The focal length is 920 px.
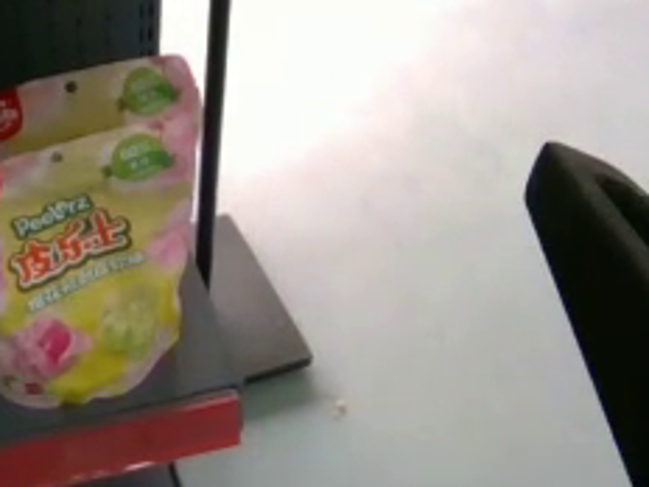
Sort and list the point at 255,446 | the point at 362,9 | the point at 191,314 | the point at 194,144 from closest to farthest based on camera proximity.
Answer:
1. the point at 194,144
2. the point at 191,314
3. the point at 255,446
4. the point at 362,9

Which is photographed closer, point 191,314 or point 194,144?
point 194,144

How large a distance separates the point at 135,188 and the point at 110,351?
12.8 centimetres

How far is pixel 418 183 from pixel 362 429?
1.681 ft

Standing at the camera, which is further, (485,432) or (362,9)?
(362,9)

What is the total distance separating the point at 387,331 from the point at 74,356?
921 millimetres

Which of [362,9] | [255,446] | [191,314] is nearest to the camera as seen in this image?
[191,314]

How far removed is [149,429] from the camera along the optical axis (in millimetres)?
652

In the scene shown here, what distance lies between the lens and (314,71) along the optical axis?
184.8cm

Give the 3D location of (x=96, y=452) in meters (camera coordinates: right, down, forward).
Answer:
(-0.161, 0.150, 0.643)

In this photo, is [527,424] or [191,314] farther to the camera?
[527,424]

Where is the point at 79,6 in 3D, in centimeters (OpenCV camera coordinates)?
(-19.7, -19.3, 72.3)

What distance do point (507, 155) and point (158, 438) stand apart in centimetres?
124.9

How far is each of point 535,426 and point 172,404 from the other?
89.4 centimetres

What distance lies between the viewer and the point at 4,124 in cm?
55.6

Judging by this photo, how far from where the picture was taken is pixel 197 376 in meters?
0.68

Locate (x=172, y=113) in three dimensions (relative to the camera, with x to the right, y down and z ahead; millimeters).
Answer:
(-98, -84, 592)

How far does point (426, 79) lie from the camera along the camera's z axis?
188.9cm

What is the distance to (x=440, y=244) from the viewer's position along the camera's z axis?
1622mm

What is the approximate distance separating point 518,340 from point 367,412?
0.29 meters

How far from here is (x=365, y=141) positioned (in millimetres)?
1749

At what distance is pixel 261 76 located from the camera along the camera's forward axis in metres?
1.82

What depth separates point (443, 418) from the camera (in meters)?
1.41
